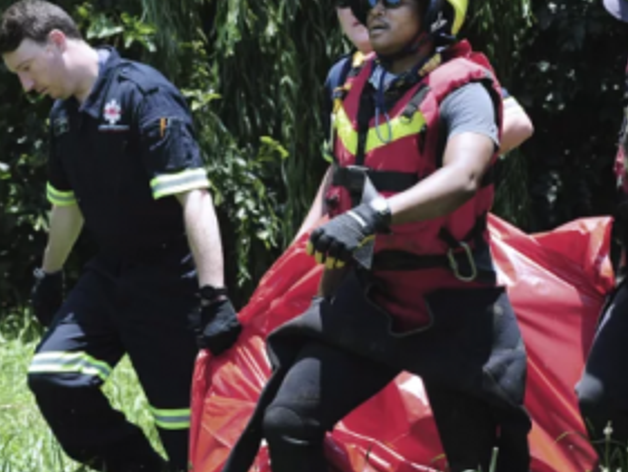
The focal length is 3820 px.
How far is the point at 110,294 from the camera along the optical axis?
12.9 m

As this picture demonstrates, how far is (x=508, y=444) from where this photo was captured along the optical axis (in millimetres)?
11298

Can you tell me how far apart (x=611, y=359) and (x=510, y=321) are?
375 mm

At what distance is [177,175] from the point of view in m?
12.3

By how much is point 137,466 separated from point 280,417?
7.45ft

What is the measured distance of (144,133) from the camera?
488 inches

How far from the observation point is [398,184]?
1093 cm

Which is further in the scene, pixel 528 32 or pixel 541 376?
pixel 528 32

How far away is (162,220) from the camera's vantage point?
12.8m

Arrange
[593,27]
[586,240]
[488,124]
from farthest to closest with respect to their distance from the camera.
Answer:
[593,27] → [586,240] → [488,124]

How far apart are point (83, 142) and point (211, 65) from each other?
24.9ft

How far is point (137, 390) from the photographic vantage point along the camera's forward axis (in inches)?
712

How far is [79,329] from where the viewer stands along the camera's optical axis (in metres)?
12.9

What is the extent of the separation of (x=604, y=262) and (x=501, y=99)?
1.36 m

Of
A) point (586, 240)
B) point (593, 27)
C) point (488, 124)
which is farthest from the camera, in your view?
point (593, 27)

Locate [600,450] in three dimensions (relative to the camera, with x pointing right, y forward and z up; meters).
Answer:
(0.89, 11.86, -0.67)

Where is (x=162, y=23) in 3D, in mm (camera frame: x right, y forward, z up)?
(-784, 19710, 1095)

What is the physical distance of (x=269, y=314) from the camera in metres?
12.6

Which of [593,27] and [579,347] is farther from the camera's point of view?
[593,27]

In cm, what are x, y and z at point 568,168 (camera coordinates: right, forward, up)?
(143, 2149, 38)

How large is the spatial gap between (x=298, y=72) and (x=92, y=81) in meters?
7.49

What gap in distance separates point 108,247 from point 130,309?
256 mm

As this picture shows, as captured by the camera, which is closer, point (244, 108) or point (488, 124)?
point (488, 124)
